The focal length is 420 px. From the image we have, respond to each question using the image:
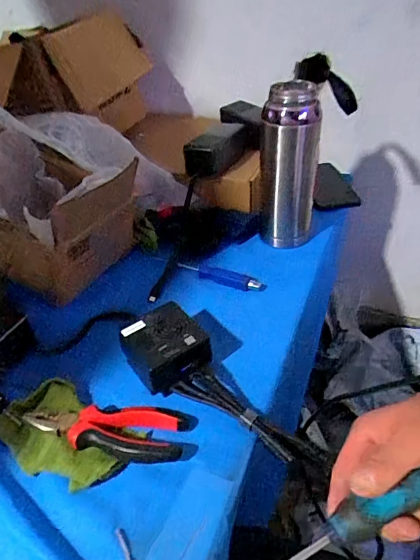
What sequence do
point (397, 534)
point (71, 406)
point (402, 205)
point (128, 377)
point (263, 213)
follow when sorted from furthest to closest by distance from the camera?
point (402, 205), point (263, 213), point (128, 377), point (71, 406), point (397, 534)

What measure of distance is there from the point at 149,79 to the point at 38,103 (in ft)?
1.02

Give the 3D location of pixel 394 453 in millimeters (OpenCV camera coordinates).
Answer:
(126, 119, 285)

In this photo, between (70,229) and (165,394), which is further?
(70,229)

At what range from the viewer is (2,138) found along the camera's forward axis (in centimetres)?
59.3

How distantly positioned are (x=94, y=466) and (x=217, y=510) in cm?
11.3

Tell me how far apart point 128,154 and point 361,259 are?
20.84 inches

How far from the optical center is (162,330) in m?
0.45

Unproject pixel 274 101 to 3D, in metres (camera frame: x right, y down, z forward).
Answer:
(0.079, -0.221, 0.517)

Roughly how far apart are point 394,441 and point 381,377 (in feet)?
2.30

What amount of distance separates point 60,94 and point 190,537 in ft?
1.99

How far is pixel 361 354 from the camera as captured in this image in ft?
3.13

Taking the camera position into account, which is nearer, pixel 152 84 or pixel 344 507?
pixel 344 507

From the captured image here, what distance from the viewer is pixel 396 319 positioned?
37.88 inches

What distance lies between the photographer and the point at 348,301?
0.93 meters

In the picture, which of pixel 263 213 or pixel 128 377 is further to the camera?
pixel 263 213

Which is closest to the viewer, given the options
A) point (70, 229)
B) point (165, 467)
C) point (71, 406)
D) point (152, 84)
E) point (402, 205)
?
point (165, 467)

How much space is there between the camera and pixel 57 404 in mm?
415

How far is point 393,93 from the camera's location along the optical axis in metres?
0.75

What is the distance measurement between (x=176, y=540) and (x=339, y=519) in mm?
130

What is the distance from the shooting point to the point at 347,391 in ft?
3.08

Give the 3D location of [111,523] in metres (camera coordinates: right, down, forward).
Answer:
(-0.080, 0.198, 0.339)

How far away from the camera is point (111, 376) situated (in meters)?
0.46
